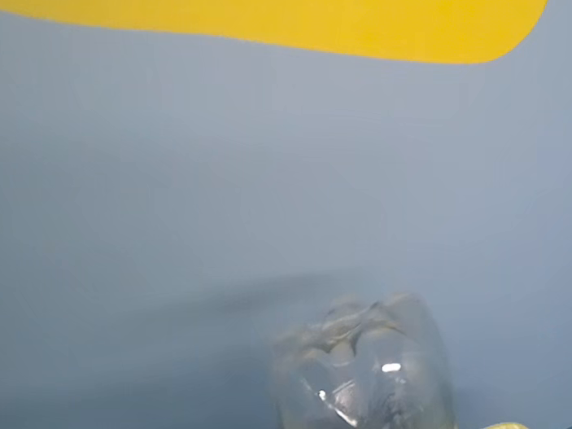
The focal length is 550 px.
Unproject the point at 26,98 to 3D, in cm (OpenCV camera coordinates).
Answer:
(-8.0, -3.3, 22.3)

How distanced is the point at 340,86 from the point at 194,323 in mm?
124

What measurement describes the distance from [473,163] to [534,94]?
4.5 cm

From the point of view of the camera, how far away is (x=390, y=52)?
24.5 cm

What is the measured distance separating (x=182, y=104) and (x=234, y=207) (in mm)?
46

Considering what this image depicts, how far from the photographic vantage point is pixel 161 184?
24.7cm

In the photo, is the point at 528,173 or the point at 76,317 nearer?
the point at 76,317

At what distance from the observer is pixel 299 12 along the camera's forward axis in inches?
9.05

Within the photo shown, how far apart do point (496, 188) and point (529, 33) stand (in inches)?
3.03

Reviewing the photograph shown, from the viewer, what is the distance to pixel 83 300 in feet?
0.853

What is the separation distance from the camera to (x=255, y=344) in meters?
0.294

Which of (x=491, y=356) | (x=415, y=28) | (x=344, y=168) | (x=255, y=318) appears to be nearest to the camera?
(x=415, y=28)

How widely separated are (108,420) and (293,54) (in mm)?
183

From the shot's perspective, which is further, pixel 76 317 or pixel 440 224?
pixel 440 224

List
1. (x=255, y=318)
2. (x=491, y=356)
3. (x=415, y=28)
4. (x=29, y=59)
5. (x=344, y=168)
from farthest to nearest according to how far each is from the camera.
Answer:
(x=491, y=356)
(x=255, y=318)
(x=344, y=168)
(x=415, y=28)
(x=29, y=59)

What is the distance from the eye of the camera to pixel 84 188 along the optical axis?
0.788ft

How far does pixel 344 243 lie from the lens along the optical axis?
0.282 meters

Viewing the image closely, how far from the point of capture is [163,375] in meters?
0.287

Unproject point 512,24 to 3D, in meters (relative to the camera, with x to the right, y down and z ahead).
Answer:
(0.106, -0.084, 0.251)

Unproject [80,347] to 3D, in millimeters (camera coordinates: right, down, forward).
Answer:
(-84, 56, 270)

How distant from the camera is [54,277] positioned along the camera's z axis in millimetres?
253

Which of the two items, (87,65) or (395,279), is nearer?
(87,65)
